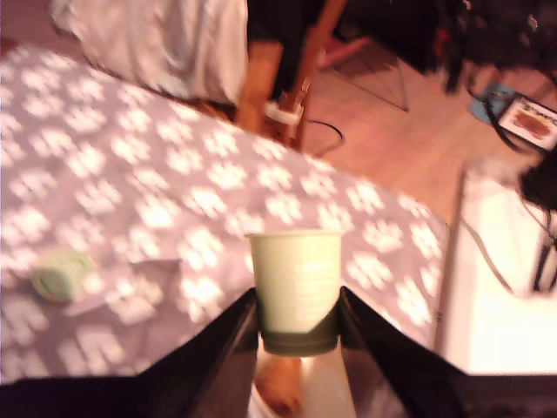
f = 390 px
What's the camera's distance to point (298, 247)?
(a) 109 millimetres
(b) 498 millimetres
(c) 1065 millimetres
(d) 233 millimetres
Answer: (a) 109 millimetres
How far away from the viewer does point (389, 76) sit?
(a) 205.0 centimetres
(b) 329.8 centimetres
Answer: (a) 205.0 centimetres
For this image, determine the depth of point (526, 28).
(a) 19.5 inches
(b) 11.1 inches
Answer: (b) 11.1 inches
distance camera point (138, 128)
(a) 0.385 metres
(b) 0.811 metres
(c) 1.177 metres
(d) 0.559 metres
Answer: (a) 0.385 metres
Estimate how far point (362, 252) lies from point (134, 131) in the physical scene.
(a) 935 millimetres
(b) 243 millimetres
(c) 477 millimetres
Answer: (b) 243 millimetres
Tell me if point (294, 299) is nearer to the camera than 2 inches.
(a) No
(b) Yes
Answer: (a) No
